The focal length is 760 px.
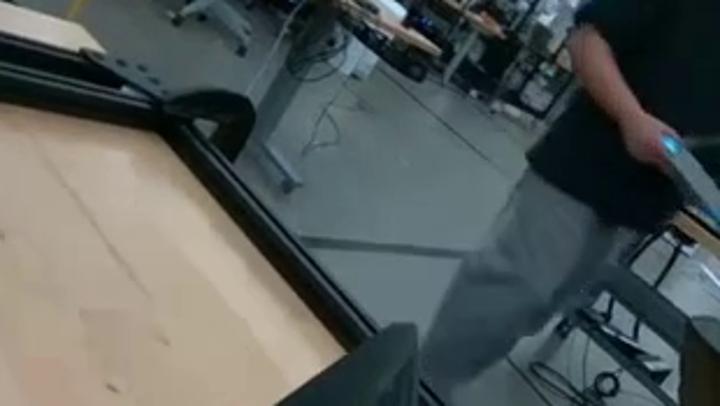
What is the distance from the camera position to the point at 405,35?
115.09 inches

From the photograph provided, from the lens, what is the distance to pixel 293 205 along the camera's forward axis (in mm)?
3044

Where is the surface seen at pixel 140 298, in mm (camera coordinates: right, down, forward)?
(-117, 52, 428)

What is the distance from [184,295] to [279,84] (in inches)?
110.25

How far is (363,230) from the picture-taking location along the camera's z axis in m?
3.183

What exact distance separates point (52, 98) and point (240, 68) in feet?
11.825

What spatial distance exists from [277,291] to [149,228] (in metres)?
0.090

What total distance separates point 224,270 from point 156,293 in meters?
0.066

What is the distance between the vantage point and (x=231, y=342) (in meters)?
0.436

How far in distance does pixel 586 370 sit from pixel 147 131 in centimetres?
277.7

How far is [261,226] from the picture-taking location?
0.558 meters

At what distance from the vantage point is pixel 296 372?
0.443 m

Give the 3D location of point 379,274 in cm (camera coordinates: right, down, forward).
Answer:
(8.5, 27.8, 290.4)

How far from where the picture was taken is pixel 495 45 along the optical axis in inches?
187.72

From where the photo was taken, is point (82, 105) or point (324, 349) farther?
point (82, 105)

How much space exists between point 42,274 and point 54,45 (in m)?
0.269

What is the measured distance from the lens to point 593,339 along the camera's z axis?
306.1 cm

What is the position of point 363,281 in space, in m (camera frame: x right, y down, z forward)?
(0.022, 0.290, 2.771)

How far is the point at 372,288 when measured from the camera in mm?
2762
